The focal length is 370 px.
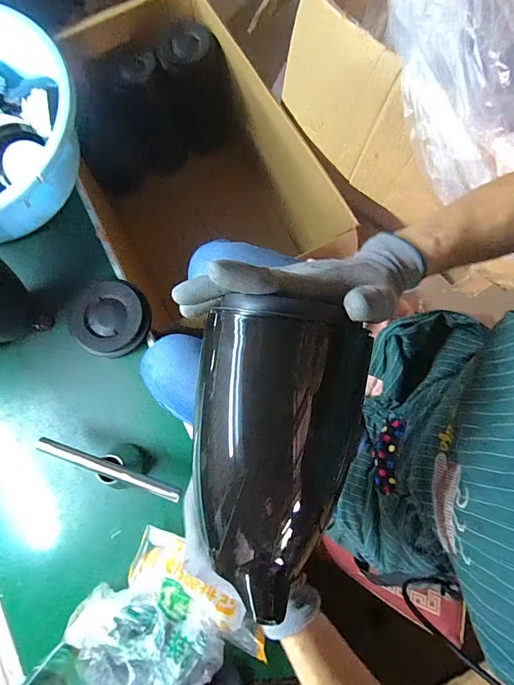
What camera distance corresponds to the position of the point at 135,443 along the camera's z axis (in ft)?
1.805

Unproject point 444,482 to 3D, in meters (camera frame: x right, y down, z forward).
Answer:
(0.169, 0.126, 0.335)

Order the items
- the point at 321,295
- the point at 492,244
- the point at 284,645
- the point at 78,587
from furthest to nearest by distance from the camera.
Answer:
the point at 78,587, the point at 492,244, the point at 284,645, the point at 321,295

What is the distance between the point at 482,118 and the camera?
1.547 ft

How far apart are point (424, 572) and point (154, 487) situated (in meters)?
0.344

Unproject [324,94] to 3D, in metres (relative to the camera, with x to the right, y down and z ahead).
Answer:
(0.117, -0.431, 0.648)

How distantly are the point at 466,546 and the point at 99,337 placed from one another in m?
0.512

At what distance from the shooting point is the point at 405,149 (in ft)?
1.969

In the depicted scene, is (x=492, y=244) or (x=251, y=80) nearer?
(x=492, y=244)

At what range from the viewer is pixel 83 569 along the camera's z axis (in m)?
0.524

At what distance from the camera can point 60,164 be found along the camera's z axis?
1.822 ft

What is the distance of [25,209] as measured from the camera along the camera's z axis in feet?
1.720

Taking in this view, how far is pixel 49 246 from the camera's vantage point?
0.602 meters

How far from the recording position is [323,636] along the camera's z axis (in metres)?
0.293

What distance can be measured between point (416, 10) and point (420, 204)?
26.7cm

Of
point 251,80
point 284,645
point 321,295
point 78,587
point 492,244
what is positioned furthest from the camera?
point 251,80

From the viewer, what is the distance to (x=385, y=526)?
1.407 feet

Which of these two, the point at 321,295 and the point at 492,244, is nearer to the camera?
the point at 321,295

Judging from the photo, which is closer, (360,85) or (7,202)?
(7,202)

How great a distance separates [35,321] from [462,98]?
67.7 centimetres

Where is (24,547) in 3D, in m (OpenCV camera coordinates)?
(-0.334, 0.295, 0.535)

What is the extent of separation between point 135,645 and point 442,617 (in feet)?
1.382

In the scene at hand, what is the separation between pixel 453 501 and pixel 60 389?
54.2 cm
